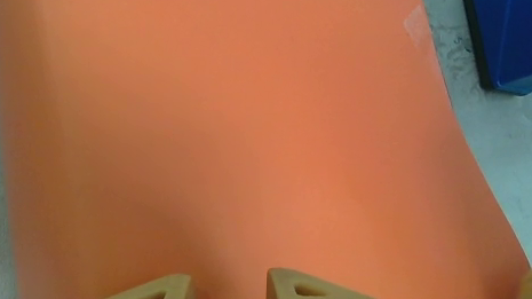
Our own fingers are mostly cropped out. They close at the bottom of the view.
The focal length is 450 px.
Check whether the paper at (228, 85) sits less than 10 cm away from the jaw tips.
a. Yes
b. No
a

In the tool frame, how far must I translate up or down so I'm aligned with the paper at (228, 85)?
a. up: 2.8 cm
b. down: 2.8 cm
a

